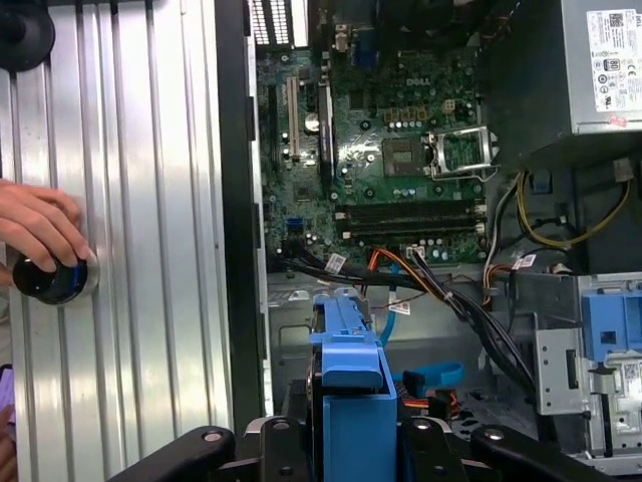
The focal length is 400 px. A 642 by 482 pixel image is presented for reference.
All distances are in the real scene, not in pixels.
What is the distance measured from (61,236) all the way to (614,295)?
481 mm

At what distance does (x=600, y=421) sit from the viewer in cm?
28.2

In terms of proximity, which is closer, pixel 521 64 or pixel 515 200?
pixel 521 64

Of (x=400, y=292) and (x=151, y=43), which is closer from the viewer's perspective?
(x=400, y=292)

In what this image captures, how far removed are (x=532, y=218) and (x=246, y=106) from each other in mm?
338

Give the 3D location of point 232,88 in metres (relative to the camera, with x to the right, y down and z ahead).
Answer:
(-0.060, -0.109, 0.275)

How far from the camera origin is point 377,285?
0.378 m

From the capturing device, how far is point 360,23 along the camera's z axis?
387mm

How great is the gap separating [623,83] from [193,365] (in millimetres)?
468

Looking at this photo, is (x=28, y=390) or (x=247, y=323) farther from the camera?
(x=28, y=390)

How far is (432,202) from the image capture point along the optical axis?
0.426 metres

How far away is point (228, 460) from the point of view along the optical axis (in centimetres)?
10.2

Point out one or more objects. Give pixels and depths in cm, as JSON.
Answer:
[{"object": "blue bracket", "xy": [348, 382], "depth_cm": 11.6}, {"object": "ribbed aluminium table", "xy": [151, 252], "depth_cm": 44.5}, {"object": "round black knob", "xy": [50, 282], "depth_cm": 39.0}]

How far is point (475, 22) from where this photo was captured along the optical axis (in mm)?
351

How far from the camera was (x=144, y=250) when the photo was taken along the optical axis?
445 millimetres

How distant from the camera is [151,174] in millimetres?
449

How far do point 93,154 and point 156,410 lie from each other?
29.6 centimetres

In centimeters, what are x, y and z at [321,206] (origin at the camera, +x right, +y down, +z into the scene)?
(0.3, -4.2, 42.9)
